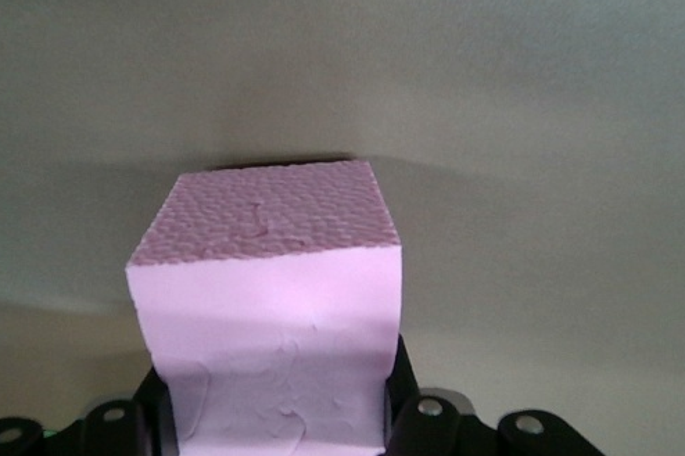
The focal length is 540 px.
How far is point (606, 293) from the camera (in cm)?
20.3
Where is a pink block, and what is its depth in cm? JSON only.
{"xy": [264, 272], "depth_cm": 11.7}
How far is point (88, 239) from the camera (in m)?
0.19
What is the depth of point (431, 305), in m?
0.20
